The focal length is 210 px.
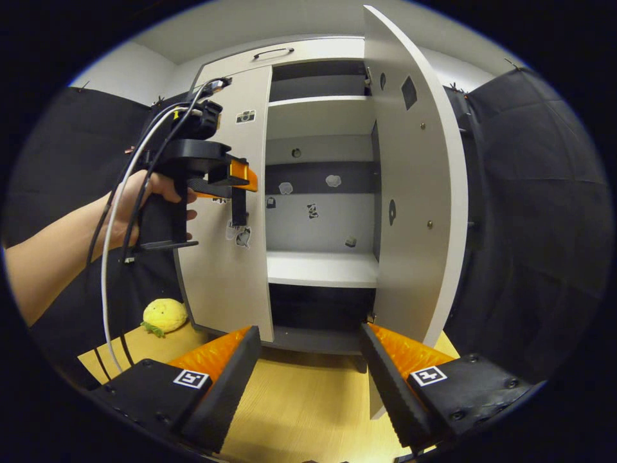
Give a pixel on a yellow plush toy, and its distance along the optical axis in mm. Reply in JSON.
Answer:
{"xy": [164, 316], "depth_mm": 551}

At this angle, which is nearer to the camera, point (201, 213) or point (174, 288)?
point (201, 213)

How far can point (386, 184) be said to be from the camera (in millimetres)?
317

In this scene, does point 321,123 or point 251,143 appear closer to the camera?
point 251,143

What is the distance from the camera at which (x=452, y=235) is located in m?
0.118

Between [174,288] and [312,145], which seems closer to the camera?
[312,145]

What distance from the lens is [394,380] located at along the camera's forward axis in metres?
0.066

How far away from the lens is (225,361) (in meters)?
0.091

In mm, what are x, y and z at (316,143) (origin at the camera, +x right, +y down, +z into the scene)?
(26, -328, 617)

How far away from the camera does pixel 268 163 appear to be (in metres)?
0.655

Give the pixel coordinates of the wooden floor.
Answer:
(307, 399)

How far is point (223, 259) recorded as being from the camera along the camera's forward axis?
411mm

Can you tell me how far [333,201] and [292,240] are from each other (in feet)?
0.648

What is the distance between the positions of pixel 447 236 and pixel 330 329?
0.484m

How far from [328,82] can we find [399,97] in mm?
459

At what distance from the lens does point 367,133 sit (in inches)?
22.53

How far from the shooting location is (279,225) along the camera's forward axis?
2.223 feet

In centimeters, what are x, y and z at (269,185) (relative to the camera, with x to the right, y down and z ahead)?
(-13.0, -17.5, 66.5)

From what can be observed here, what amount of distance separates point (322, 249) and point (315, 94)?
0.616 meters
